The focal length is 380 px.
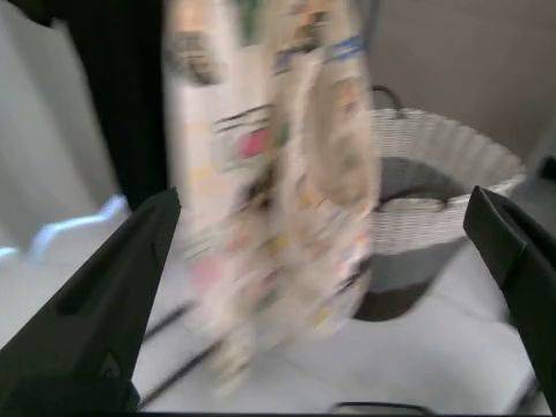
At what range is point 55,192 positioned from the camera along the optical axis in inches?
45.65

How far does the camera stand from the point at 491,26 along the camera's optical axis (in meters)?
1.262

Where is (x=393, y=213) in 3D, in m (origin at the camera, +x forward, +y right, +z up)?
(0.694, 0.215, -0.010)

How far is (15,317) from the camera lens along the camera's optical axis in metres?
1.009

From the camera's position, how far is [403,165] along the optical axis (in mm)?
1011

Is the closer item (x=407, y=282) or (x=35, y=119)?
(x=407, y=282)

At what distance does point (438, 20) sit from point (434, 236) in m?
1.027

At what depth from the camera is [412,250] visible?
0.774m

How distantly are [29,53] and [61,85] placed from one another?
10.7cm

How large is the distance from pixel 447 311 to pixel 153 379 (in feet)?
2.588

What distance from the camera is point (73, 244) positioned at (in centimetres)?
118.7

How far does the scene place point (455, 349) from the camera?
3.118 feet

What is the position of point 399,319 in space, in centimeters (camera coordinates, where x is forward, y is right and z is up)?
(101.1, 33.1, -30.2)

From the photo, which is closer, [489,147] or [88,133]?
[489,147]

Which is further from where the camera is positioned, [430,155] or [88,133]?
[88,133]

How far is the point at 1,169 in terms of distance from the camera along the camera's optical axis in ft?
3.393

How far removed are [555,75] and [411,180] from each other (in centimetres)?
66.3

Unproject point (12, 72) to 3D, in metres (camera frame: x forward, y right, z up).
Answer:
(0.940, -0.652, 0.335)

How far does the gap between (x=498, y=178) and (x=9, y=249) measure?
4.382ft

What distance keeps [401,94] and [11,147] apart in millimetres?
1403

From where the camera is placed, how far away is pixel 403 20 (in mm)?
1474
